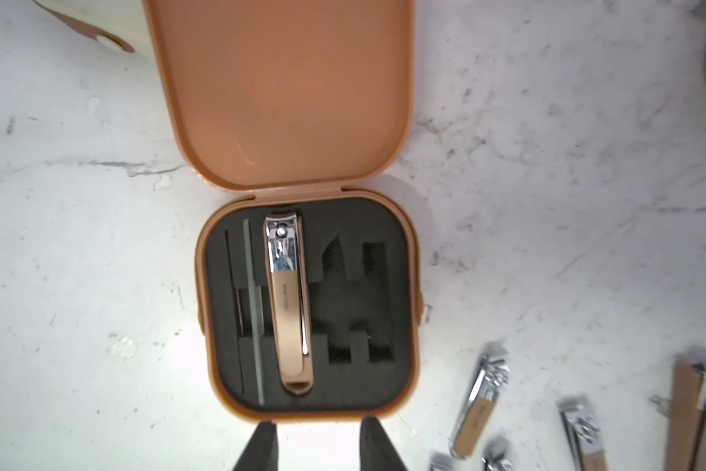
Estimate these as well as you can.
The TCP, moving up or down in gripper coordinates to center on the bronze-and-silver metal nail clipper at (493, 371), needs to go 2.8 centimetres down.
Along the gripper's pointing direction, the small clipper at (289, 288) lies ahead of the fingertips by 6.6 centimetres.
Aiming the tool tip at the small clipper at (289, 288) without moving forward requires 1.4 centimetres left and 1.0 centimetres up.
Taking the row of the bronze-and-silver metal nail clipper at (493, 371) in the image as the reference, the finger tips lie below it.
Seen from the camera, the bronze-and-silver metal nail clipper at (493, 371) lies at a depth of 15.6 centimetres.
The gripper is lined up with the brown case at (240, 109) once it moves 3.6 centimetres left and 8.3 centimetres up.
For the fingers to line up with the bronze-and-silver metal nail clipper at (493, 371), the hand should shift 8.9 centimetres right.
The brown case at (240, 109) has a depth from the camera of 14.1 centimetres.
